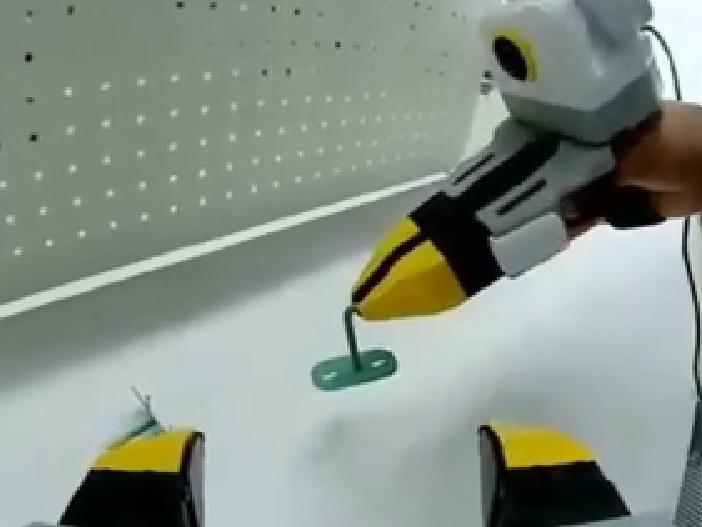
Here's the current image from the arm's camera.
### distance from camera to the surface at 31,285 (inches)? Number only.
10.0

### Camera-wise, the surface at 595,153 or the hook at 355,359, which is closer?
surface at 595,153

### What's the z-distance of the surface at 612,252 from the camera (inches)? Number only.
20.0

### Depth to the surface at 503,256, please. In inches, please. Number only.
6.8

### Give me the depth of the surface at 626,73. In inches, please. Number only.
5.6

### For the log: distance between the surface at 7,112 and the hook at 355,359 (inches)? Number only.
9.8

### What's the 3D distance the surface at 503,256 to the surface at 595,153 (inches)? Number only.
2.4

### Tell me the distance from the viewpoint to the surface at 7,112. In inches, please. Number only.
7.4

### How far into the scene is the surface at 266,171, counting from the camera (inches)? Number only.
14.6

